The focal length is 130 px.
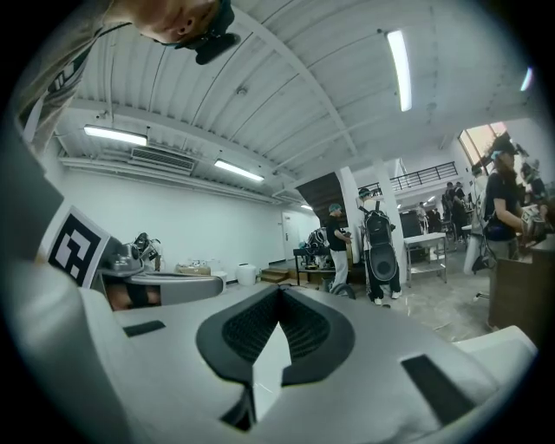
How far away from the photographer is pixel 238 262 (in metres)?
3.408

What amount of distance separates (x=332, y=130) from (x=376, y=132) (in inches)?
38.13

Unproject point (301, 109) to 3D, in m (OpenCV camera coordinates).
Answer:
(0.329, -1.609, 1.580)

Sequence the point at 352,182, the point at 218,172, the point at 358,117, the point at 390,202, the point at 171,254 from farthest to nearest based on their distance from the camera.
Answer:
the point at 352,182, the point at 218,172, the point at 171,254, the point at 390,202, the point at 358,117

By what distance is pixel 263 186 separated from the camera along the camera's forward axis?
13.216 feet

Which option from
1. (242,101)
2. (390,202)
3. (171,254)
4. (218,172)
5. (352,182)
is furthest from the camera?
(352,182)

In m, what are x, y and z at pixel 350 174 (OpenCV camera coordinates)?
(2.446, -1.484, 3.987)

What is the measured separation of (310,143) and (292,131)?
49.6cm

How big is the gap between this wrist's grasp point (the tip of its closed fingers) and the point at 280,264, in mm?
4593

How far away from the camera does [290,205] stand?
564.8cm

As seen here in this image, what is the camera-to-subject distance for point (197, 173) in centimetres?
288.3

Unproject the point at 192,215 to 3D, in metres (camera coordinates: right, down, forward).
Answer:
(-2.103, -0.063, 2.793)

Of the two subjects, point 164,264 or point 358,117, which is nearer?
point 358,117

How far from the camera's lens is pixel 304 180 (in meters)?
3.412

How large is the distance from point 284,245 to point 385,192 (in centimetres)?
373.7

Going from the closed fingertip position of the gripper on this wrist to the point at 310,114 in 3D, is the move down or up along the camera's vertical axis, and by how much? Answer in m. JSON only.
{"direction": "up", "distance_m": 1.666}

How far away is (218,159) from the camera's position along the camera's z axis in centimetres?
207.1

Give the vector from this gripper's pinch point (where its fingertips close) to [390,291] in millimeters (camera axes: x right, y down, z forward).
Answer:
(1668, 1047, 1313)

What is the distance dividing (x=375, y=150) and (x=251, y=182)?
3.250 m

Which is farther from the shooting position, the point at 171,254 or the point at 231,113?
the point at 171,254

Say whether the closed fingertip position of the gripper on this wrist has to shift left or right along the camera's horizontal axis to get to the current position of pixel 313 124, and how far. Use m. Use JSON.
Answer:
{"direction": "right", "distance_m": 0.584}

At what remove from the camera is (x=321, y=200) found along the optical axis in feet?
13.134

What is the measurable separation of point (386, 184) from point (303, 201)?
3320 millimetres

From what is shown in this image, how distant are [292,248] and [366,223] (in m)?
3.913

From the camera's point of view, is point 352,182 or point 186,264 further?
point 352,182

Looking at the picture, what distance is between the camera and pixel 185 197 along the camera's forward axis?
8.948 feet

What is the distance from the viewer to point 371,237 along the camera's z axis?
1.416 metres
